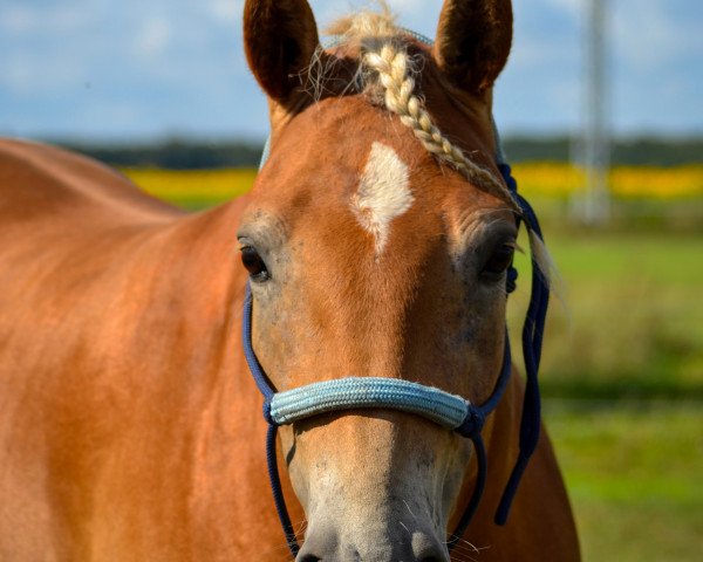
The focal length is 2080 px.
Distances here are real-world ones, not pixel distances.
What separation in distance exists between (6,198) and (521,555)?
10.7 feet

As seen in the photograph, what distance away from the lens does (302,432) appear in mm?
4473

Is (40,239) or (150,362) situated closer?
(150,362)

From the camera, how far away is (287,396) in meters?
4.46

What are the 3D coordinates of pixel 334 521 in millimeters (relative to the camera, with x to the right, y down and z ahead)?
(-32, 461, 3975)

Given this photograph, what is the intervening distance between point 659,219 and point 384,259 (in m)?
65.4

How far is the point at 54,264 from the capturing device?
7.16 meters

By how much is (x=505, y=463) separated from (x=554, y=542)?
40 centimetres

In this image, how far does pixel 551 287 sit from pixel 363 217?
1.17 m

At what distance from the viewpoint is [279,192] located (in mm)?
4734

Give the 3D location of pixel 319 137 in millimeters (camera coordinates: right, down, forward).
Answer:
(-75, -336, 4863)

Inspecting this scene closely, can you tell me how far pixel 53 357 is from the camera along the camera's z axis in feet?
21.0

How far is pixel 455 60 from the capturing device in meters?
5.26

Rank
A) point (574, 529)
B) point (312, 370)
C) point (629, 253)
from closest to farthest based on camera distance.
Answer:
1. point (312, 370)
2. point (574, 529)
3. point (629, 253)

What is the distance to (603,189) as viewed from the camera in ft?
220

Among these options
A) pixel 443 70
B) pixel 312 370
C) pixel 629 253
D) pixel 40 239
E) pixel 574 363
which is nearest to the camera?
pixel 312 370

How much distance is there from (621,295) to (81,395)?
21119mm

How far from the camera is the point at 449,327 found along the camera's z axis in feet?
14.7

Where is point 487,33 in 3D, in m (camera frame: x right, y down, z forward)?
(0.34, -0.62, 5.20)

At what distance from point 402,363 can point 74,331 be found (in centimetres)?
231

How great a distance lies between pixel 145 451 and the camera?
5.67m

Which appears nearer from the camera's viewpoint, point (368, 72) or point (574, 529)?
point (368, 72)
